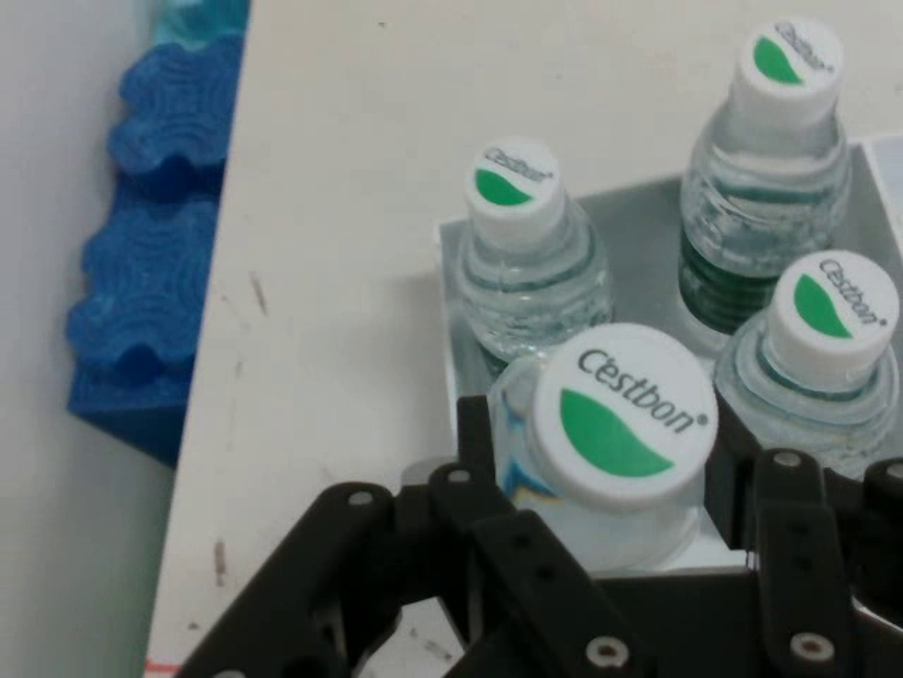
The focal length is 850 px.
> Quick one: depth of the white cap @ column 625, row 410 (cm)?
Approx. 16.6 cm.
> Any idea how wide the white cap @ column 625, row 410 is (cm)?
Approx. 3.5 cm.
